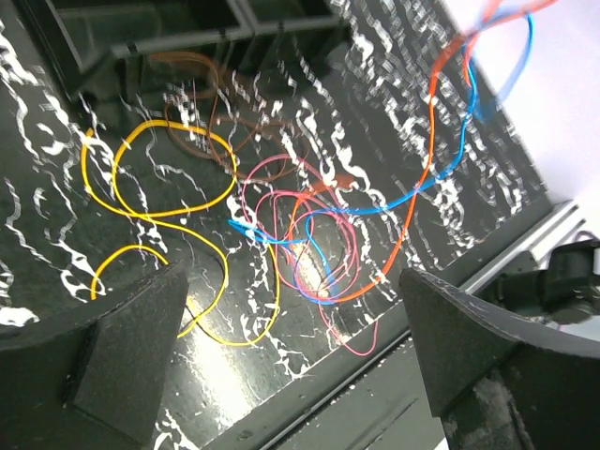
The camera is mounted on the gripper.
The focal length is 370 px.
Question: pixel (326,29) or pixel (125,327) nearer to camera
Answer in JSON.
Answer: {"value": "pixel (125,327)"}

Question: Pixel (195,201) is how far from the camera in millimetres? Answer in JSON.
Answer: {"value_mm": 380}

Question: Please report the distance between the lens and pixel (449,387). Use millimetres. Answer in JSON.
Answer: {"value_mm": 106}

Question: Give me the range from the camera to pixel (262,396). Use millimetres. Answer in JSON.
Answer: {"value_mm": 358}

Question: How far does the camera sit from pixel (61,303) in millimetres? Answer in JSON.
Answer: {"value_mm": 306}

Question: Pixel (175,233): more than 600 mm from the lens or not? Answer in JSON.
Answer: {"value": false}

